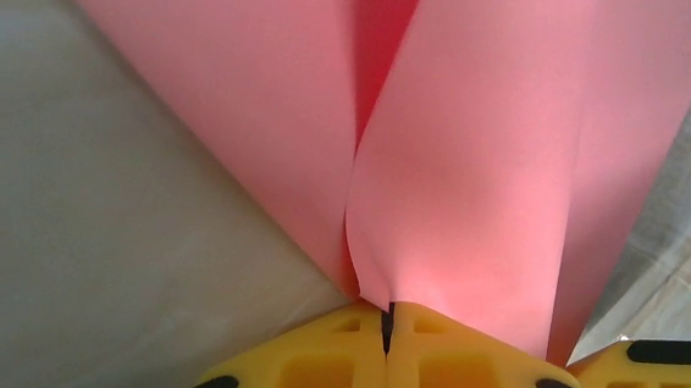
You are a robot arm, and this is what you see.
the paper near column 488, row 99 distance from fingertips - 48 millimetres
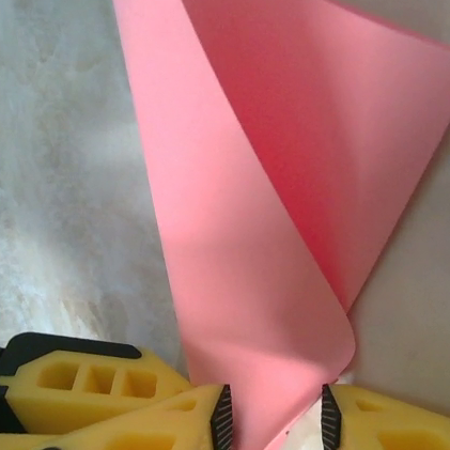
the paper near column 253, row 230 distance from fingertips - 39 millimetres
